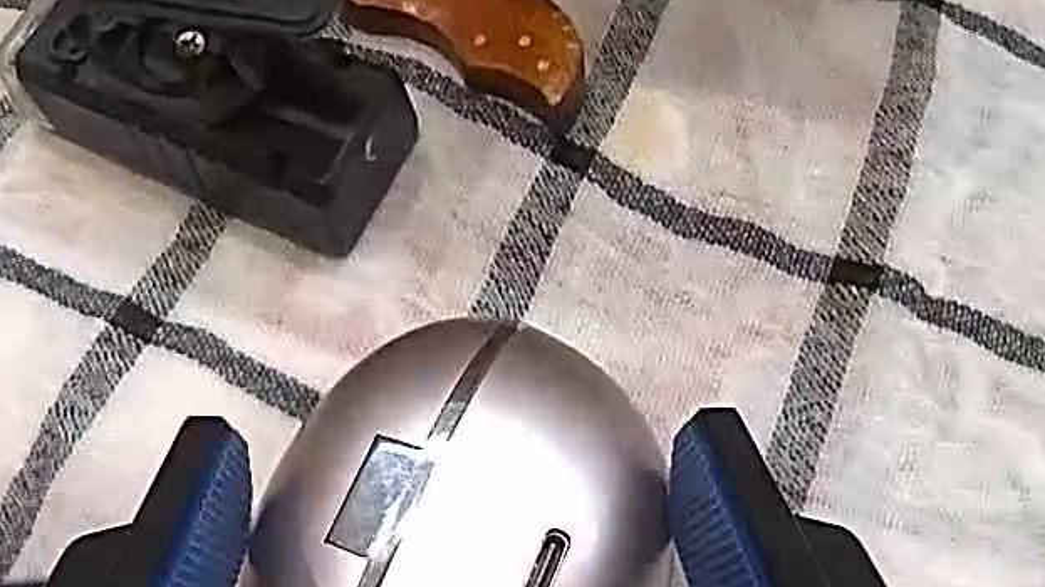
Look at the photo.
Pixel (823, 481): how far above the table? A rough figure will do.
0 centimeters

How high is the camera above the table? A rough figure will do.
14 centimeters

